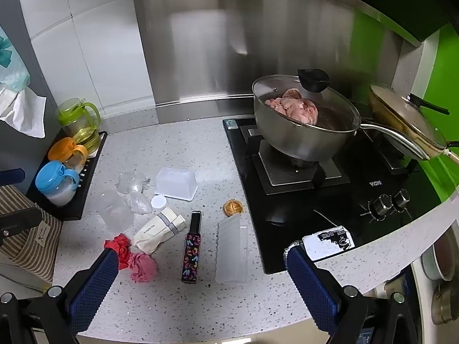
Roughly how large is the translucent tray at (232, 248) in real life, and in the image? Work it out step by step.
Actual span: about 11.0 cm
Opposite edges: (231, 215), (231, 282)
Span in pixels = 282 - 215 = 67 px
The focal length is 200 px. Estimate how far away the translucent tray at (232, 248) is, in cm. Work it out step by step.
Depth = focal length * actual span / span in pixels = 200 * 11.0 / 67 = 32.8 cm
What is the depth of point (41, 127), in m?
0.265
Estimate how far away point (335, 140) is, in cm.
27.4
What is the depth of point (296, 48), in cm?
39.6
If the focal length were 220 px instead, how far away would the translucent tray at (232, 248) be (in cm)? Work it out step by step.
Depth = focal length * actual span / span in pixels = 220 * 11.0 / 67 = 36.1 cm
